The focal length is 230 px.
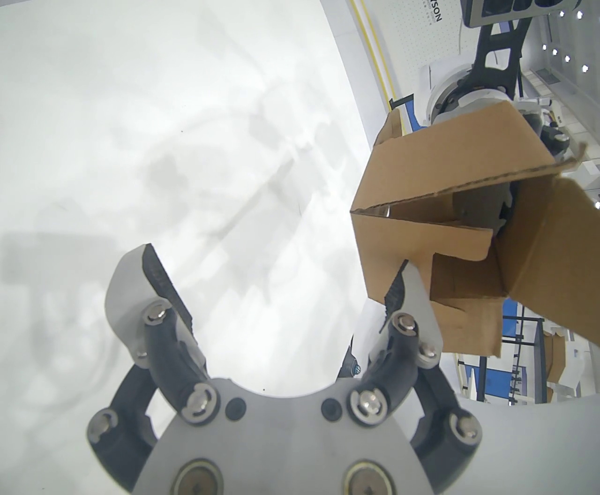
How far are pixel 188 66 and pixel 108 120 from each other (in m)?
0.108

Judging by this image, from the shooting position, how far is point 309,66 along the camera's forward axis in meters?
0.380

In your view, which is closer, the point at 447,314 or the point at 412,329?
the point at 412,329

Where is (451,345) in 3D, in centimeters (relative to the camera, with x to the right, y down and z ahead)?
(10.1, 5.8, 13.3)

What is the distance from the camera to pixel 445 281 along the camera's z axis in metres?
0.133

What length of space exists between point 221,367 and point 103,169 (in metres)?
0.218

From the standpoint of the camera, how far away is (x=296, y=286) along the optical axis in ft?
1.127

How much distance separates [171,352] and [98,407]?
6.60 inches

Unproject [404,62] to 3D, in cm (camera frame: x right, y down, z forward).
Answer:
(121.6, -194.8, 218.1)

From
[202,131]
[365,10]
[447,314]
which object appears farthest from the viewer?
[365,10]

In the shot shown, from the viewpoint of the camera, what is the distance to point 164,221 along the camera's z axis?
0.204m

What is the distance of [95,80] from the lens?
0.538 feet

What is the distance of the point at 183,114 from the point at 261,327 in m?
0.256

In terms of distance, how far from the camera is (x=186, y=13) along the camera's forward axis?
218mm

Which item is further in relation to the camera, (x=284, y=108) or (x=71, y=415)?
(x=284, y=108)

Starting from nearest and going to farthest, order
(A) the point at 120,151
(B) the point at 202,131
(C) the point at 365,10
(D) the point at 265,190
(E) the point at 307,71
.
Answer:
(A) the point at 120,151 → (B) the point at 202,131 → (D) the point at 265,190 → (E) the point at 307,71 → (C) the point at 365,10

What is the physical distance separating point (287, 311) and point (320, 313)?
0.290 ft

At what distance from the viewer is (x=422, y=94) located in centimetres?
25.7

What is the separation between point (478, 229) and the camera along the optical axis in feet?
0.307

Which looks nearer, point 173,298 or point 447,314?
point 173,298

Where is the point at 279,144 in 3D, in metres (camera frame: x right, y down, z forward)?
(-0.010, -0.155, 0.322)

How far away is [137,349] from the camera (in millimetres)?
74

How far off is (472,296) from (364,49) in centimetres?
285.5
